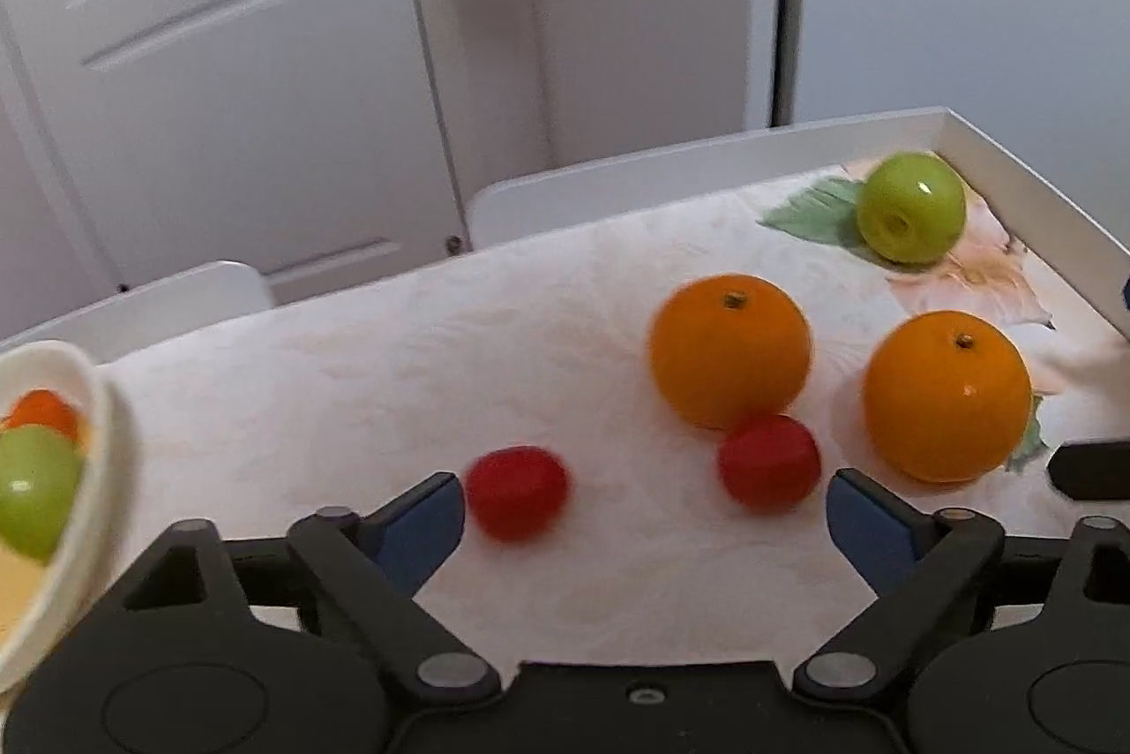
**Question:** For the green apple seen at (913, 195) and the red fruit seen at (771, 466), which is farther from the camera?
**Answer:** green apple

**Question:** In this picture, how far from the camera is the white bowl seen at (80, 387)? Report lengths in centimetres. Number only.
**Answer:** 22.2

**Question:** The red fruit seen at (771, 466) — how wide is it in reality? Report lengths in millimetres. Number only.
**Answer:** 32

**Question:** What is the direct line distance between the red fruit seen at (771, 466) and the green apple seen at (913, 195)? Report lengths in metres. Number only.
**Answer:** 0.149

